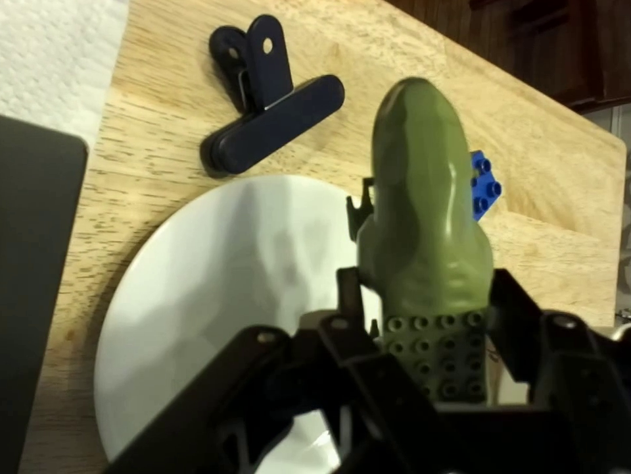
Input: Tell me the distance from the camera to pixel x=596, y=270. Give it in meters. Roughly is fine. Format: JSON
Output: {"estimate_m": 0.42}
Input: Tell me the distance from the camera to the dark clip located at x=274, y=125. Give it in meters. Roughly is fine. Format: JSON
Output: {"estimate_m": 0.23}
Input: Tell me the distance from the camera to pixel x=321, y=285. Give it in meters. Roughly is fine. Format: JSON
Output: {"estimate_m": 0.26}
